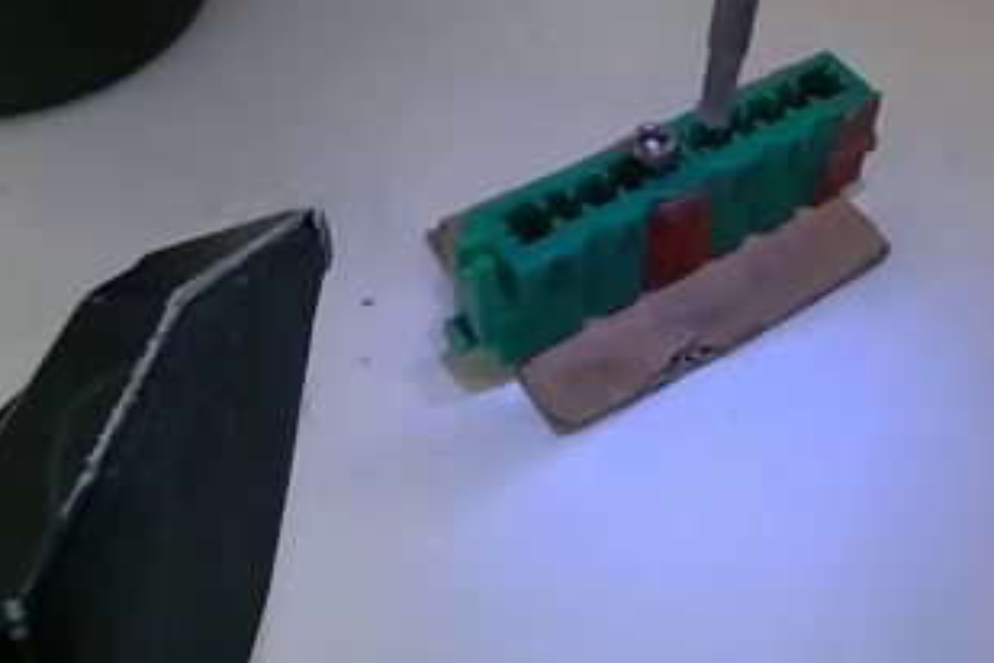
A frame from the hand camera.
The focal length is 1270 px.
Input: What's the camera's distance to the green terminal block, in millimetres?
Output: 118 mm
